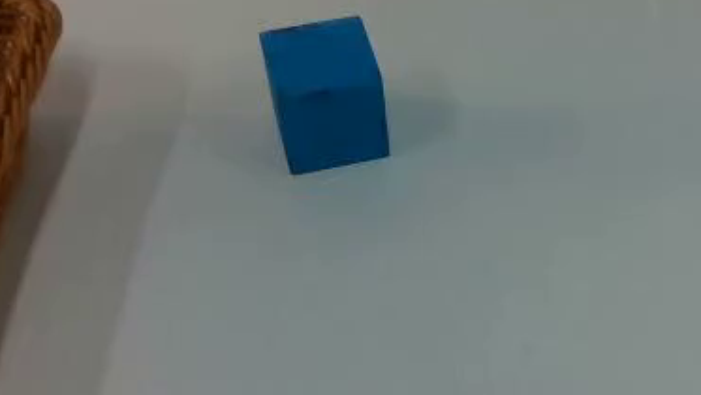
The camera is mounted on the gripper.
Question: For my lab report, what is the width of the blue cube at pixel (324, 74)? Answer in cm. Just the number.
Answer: 5.1

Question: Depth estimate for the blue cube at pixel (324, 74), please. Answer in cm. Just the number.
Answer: 53.0

